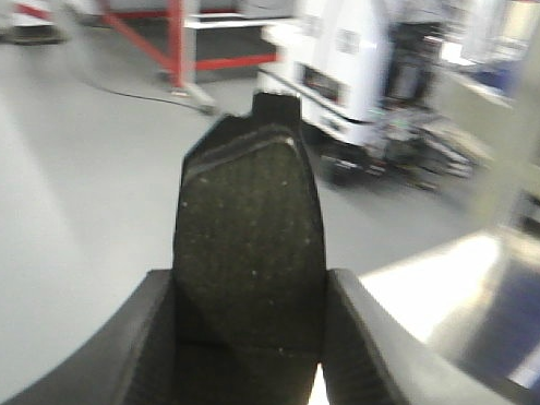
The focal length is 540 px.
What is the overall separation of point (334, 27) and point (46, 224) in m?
1.31

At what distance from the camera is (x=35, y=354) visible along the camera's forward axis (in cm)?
144.0

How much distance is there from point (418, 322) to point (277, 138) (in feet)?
1.52

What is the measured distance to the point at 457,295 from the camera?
57.2cm

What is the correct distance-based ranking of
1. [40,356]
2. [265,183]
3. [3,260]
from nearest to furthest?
[265,183], [40,356], [3,260]

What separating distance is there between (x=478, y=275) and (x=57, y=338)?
1.24 meters

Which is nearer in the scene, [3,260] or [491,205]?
[491,205]

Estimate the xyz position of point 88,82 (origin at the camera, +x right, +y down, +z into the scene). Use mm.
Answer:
(-1048, -696, 3066)

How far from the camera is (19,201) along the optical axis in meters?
2.01

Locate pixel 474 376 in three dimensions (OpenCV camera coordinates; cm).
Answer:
(17.4, 14.8, 48.1)

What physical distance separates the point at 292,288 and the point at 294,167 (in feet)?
0.08

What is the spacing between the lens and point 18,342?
146.7 centimetres

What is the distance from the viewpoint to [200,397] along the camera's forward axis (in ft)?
0.39

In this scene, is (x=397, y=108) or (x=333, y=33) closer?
(x=333, y=33)

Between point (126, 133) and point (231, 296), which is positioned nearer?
point (231, 296)

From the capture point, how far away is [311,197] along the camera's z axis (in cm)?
11.4

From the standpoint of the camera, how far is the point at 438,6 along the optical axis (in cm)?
214.7

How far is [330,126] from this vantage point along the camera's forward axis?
2.29 m

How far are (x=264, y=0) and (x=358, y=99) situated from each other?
1068mm

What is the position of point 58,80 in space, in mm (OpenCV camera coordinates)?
(-1214, -702, 3034)

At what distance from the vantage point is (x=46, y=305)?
159.3 cm

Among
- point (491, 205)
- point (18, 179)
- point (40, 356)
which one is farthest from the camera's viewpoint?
point (18, 179)

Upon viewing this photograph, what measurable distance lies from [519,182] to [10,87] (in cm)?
280.9
